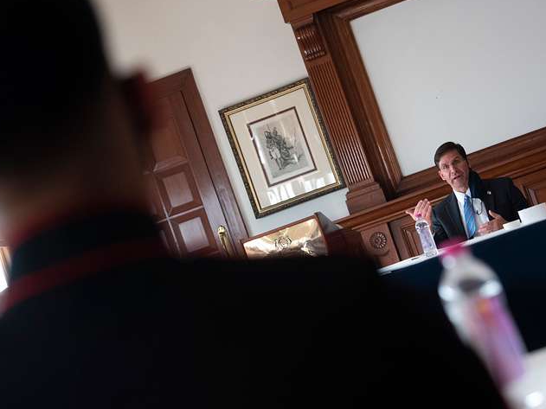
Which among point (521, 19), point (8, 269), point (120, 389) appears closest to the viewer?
point (120, 389)

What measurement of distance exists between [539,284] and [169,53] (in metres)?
3.82

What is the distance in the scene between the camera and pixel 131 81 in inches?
26.2

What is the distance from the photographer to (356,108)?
584 cm

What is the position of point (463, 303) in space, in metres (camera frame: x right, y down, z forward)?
(0.29, 0.15, 1.20)

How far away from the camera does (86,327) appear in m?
0.54

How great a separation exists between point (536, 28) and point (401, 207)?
5.38ft

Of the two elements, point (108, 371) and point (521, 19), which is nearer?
point (108, 371)

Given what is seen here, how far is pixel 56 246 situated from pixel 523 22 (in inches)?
223

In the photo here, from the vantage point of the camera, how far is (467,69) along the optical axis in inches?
227

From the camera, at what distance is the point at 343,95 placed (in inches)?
225

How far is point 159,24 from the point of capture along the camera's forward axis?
613cm

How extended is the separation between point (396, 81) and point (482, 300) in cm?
478

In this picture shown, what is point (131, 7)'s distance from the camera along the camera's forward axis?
618 centimetres

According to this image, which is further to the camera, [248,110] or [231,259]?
[248,110]

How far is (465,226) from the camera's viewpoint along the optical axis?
4.50 m

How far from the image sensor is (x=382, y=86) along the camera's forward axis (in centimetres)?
585

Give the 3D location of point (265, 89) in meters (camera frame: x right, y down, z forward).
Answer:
(-0.06, -0.87, 6.00)

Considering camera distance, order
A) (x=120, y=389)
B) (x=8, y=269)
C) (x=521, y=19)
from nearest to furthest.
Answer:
(x=120, y=389), (x=8, y=269), (x=521, y=19)

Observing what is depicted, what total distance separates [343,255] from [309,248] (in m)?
4.56

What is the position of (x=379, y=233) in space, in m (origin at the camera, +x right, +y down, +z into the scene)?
(0.75, 0.21, 5.61)

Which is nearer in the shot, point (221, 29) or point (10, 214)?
point (10, 214)

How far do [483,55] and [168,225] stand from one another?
267cm
